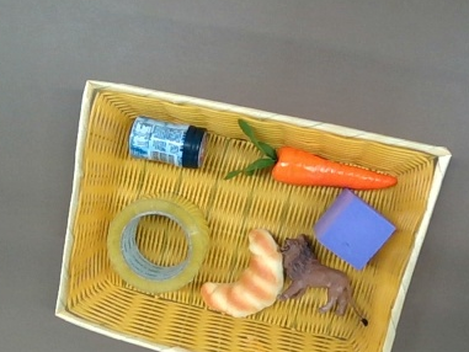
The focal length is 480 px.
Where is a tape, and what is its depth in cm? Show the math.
Pixel: (154, 278)
Endpoints: (108, 254), (208, 234)
Span in the image = sqrt((208 - 108)^2 + (254 - 234)^2) = 102 px
True span ≈ 11.6 cm
Depth = focal length * true span / span in the image = 480 * 11.6 / 102 = 54.6 cm
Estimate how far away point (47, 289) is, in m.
0.618
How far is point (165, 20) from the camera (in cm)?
54.6
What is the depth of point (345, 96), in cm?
54.8
